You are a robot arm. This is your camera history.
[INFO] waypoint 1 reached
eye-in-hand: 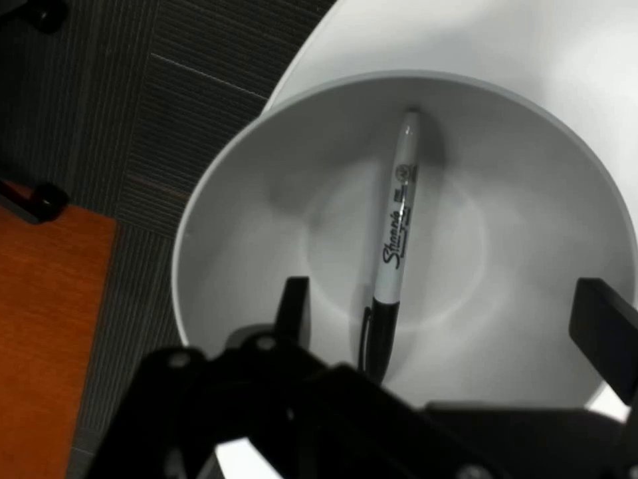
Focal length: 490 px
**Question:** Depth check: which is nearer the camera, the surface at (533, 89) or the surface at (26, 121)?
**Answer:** The surface at (533, 89)

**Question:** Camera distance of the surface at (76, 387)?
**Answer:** ~121.4 centimetres

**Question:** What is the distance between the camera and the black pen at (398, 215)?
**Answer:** ~21.0 centimetres

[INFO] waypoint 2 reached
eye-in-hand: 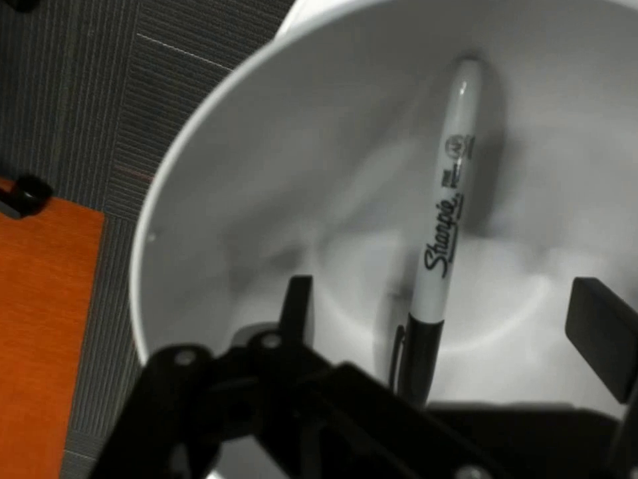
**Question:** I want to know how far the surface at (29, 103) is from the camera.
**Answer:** ~91.3 centimetres

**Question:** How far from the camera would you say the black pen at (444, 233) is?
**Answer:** ~15.7 centimetres

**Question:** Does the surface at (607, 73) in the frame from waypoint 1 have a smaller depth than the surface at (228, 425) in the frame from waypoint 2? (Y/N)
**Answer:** N

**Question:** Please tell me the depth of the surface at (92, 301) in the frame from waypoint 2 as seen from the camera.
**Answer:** ~106.1 centimetres

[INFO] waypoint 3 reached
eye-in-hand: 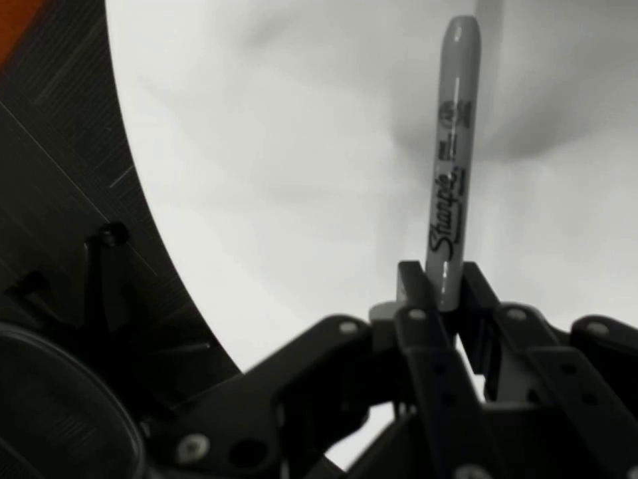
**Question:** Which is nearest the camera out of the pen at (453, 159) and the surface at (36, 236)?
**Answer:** The pen at (453, 159)

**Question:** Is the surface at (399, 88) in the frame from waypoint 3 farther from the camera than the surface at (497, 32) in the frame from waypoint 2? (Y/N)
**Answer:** Y

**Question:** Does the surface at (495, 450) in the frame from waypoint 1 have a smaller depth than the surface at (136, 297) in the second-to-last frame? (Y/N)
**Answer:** Y

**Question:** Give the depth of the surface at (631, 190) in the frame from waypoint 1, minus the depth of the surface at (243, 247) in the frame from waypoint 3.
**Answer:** -4.8 centimetres

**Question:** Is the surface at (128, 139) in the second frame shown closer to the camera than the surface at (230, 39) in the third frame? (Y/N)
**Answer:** N

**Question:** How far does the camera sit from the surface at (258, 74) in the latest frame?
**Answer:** ~22.3 centimetres

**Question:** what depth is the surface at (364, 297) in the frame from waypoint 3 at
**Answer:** ~25.0 centimetres

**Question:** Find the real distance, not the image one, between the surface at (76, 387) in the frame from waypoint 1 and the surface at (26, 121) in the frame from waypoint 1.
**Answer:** ~63.0 centimetres

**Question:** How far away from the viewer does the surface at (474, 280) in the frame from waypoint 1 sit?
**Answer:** ~23.6 centimetres

